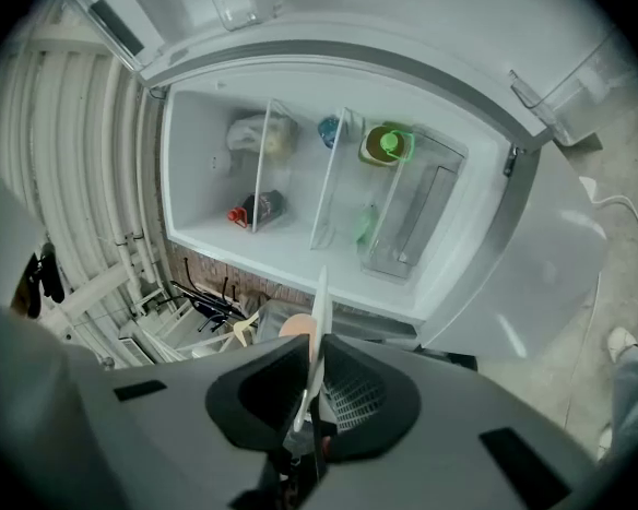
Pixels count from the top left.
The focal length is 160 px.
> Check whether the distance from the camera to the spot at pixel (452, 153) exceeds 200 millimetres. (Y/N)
Y
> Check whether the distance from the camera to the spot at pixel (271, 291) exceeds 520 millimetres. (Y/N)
Y
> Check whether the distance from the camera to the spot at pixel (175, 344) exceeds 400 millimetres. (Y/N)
Y
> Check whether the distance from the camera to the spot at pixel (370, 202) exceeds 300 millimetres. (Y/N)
Y
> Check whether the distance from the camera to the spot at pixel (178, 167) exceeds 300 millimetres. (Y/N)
Y
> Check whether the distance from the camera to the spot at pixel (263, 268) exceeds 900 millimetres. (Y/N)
N
